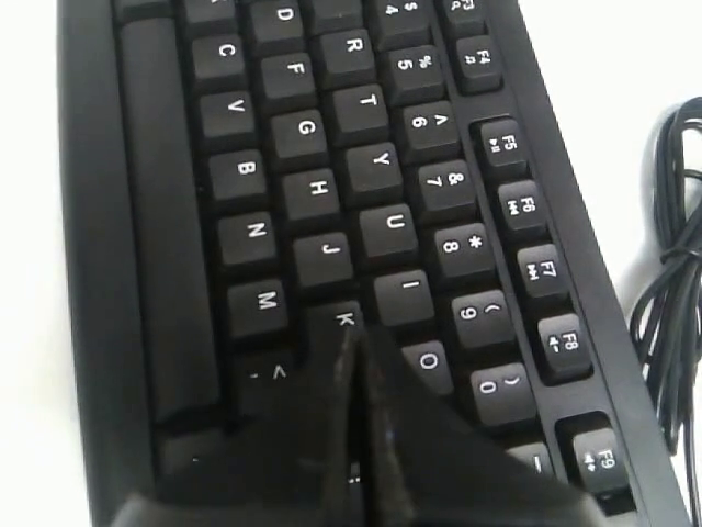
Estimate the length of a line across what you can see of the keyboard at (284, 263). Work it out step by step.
Physical size ≈ 14.9 cm
Edge pixels: (68, 263), (602, 263)
Apparent size = 602 - 68 = 534 px
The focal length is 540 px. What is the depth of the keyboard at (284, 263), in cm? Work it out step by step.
Depth = focal length * physical size / apparent size = 540 * 14.9 / 534 = 15.1 cm
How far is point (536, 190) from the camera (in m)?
0.15
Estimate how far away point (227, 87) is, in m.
0.16
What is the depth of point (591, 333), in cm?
14.7
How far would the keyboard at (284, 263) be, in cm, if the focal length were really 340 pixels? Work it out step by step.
Depth = focal length * physical size / apparent size = 340 * 14.9 / 534 = 9.5 cm
